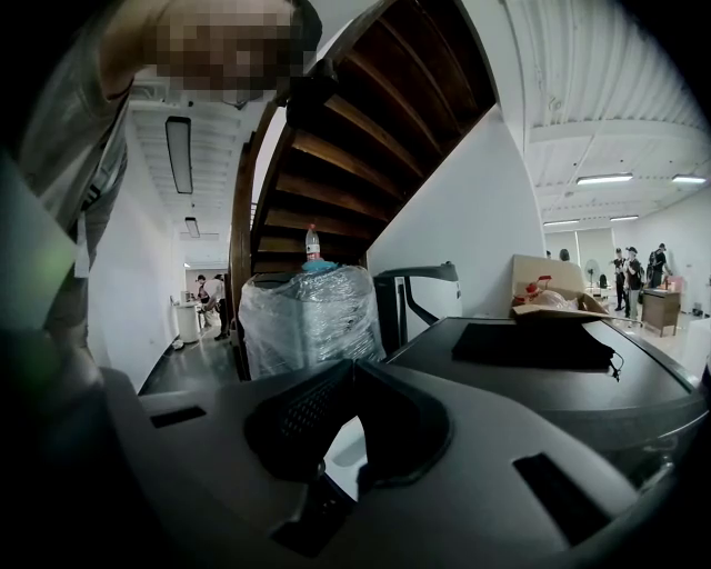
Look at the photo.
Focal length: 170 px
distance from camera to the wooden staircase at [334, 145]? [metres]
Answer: Roughly 0.925 m.
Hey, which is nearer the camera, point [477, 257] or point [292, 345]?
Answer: Point [292, 345], it seems.
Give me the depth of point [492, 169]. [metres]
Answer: Estimated at 1.008 m.
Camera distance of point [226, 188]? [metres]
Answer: Around 2.063 m.
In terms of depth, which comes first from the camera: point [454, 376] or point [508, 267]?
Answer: The closer one is point [454, 376].
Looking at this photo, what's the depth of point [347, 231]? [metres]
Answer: That's 1.607 m.
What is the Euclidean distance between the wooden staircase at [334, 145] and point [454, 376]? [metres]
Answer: Estimated: 1.281 m.
